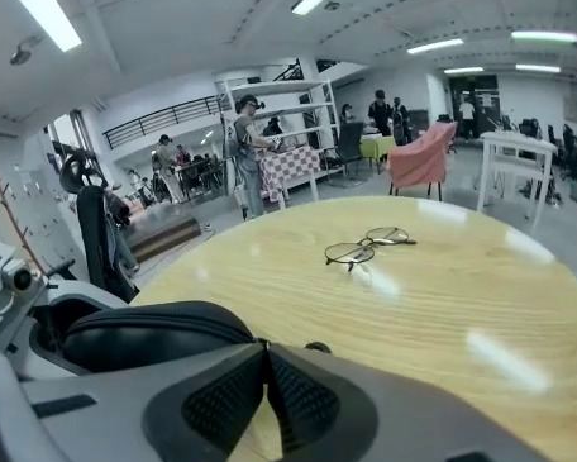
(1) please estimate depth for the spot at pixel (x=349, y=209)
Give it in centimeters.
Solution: It's 36.4 centimeters away.
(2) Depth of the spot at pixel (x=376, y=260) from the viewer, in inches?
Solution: Somewhere near 8.4 inches.
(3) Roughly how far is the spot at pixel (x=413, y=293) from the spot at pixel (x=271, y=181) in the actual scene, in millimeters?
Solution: About 1998 millimeters, straight-line.
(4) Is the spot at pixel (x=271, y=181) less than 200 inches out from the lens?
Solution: yes
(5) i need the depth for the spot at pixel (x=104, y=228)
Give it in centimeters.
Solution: Around 73.2 centimeters.
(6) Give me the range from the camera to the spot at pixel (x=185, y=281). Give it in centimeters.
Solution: Looks like 25.3 centimeters.
